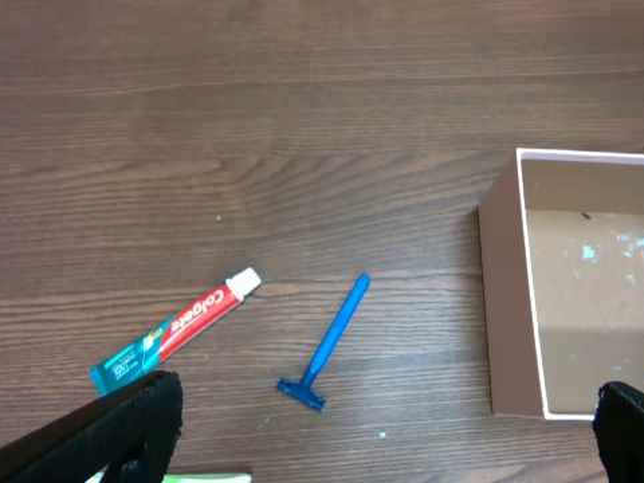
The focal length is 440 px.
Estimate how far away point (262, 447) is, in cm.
33.2
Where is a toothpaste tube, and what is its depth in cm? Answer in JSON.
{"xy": [150, 349], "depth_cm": 33.6}
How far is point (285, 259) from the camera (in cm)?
38.4
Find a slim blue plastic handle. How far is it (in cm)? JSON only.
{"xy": [353, 299], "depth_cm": 36.4}
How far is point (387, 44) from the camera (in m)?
0.477
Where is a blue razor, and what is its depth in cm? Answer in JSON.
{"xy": [299, 389], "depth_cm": 34.1}
